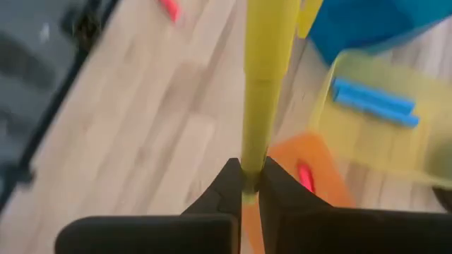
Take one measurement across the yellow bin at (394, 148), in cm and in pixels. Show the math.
True span: about 14.0 cm
Opposite edges: (375, 168), (409, 69)
Span in the image = sqrt((409 - 375)^2 + (168 - 69)^2) = 105 px
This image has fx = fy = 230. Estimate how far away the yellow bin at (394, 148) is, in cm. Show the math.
Depth = focal length * true span / span in the image = 230 * 14.0 / 105 = 30.7 cm
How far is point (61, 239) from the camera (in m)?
0.036
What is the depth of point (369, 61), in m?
0.297
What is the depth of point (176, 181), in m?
0.334
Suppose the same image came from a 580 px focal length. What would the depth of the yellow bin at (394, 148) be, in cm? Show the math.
Depth = focal length * true span / span in the image = 580 * 14.0 / 105 = 77.3 cm
